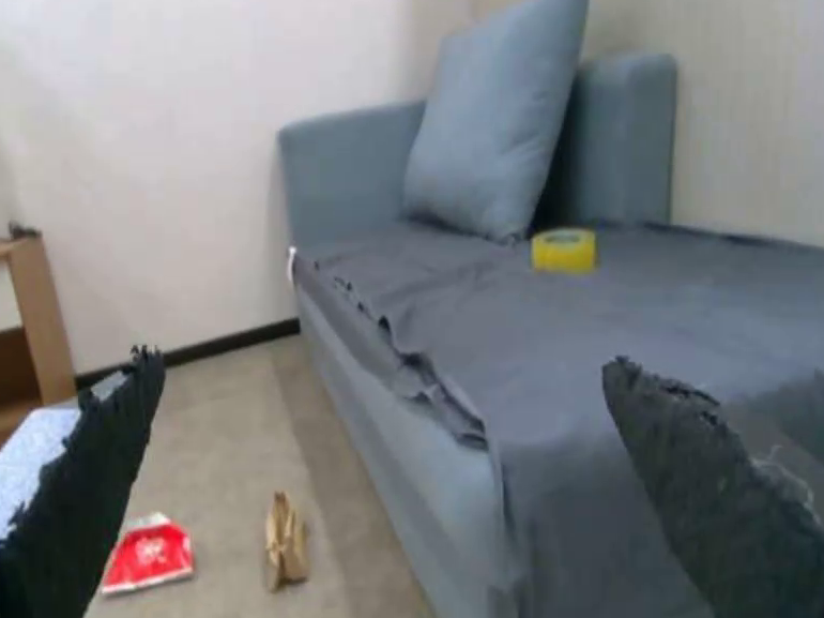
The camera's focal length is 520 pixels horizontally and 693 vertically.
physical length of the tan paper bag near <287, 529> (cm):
16.3
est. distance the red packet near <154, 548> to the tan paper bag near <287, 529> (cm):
25.6
